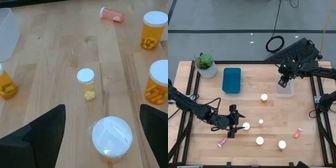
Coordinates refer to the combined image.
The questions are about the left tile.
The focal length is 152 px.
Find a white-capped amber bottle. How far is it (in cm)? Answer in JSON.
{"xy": [112, 139], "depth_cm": 16.4}
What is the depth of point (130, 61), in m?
0.314
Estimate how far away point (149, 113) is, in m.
0.091
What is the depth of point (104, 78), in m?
0.295
